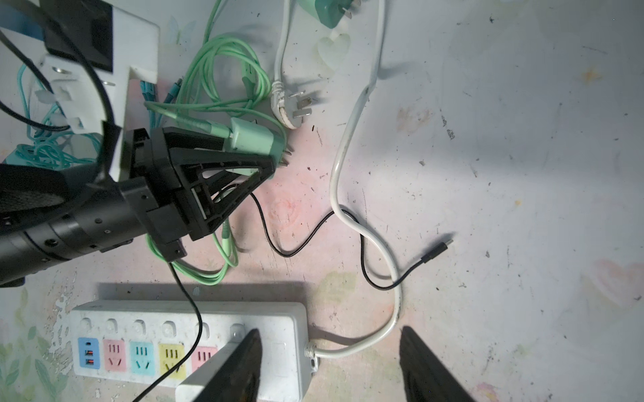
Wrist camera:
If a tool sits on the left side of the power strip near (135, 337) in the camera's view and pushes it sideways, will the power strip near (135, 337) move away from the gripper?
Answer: no
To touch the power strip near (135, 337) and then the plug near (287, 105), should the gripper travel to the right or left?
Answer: right
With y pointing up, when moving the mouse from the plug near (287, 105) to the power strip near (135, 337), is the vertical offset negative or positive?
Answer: negative
